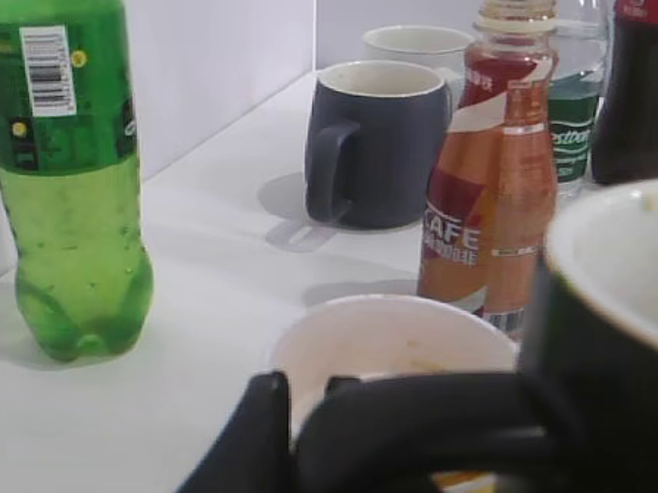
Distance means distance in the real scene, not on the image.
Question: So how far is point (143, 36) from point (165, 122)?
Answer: Around 6.6 cm, point to point.

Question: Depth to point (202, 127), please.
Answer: Roughly 56.9 cm.

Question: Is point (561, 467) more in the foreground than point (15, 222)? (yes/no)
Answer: Yes.

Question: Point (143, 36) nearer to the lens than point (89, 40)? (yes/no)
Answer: No.

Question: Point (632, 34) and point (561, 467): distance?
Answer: Close to 44.5 cm.

